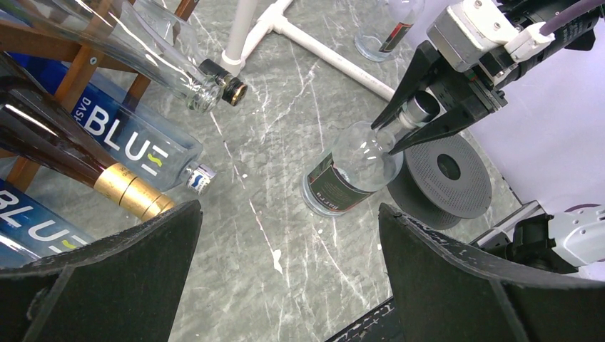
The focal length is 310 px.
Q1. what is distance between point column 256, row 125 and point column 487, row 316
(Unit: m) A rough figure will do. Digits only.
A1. 0.48

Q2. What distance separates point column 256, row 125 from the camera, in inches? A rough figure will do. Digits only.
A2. 20

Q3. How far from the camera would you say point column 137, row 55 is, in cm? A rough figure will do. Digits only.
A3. 24

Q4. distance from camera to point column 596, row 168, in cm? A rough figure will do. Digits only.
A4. 62

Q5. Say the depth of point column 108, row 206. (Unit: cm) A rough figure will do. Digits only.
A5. 38

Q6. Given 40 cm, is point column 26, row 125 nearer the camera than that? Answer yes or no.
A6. yes

